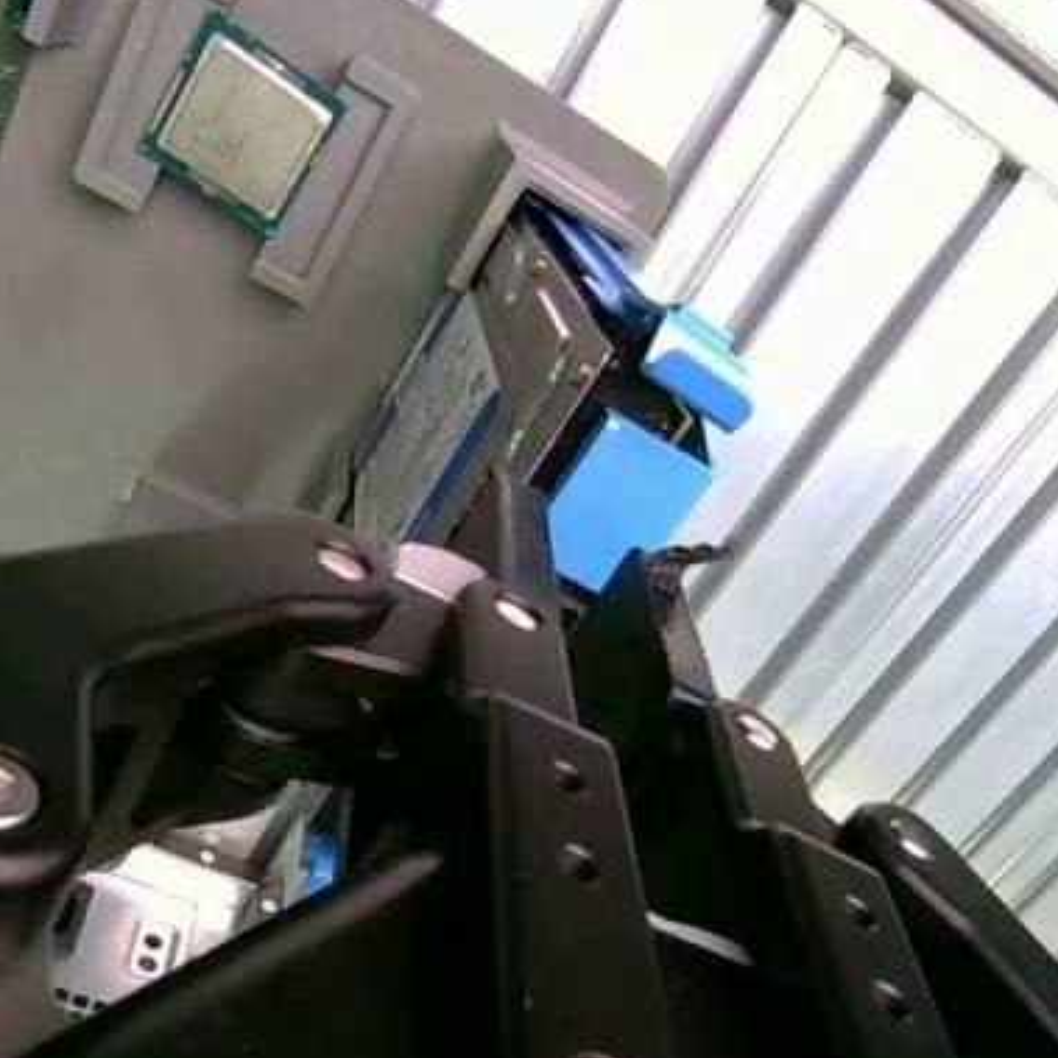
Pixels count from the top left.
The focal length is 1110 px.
**Question:** Tell me if the processor chip would slide into a 5cm opening without touching the sides. Write 1 for yes and 0 for no.
**Answer:** 1

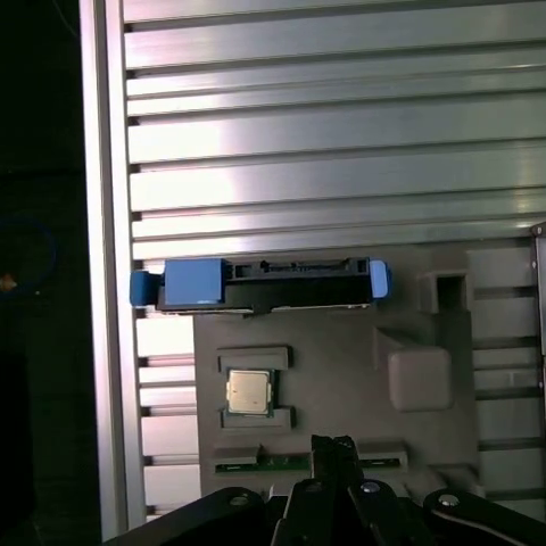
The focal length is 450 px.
**Question:** Tell me if the small square silver processor chip would slide into a 2cm opening without touching the sides. Write 1 for yes and 0 for no.
**Answer:** 0

